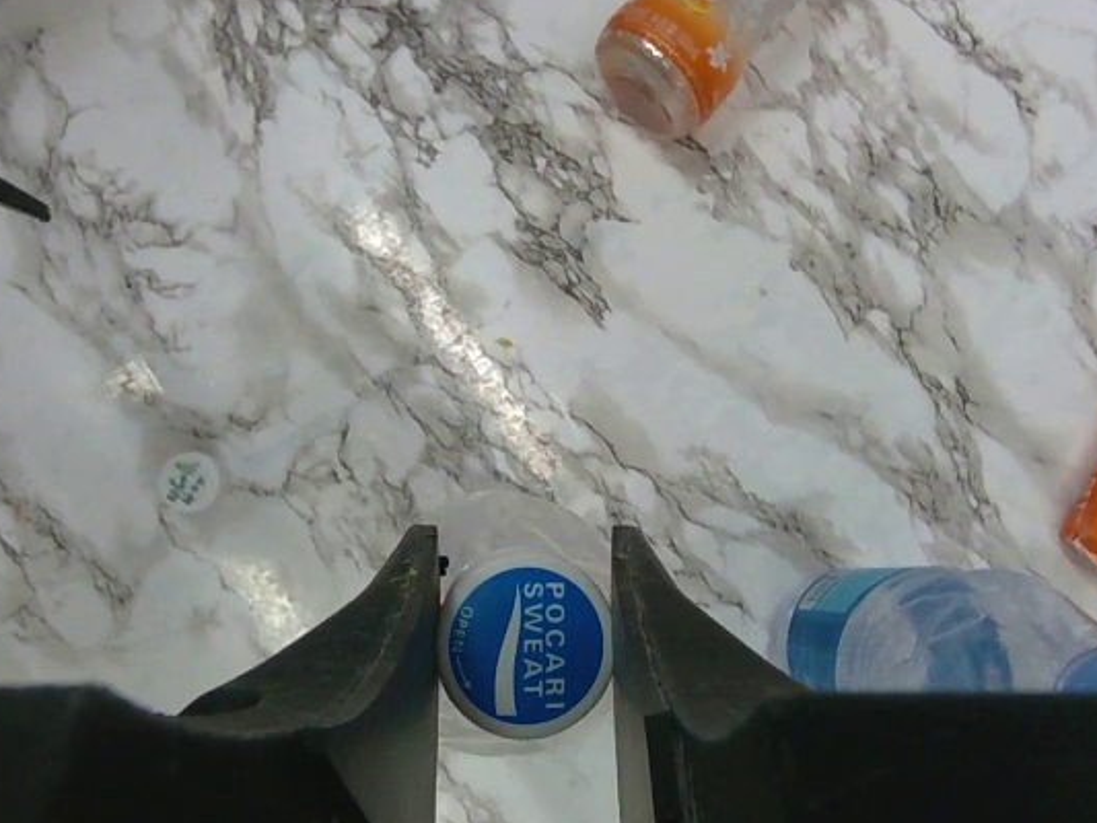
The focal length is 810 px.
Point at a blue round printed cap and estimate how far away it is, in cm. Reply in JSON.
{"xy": [527, 622], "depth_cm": 12.4}
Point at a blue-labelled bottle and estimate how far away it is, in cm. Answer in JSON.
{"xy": [916, 630], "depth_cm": 23.6}
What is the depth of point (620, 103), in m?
0.408
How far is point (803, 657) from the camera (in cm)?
30.7
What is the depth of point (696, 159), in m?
0.413
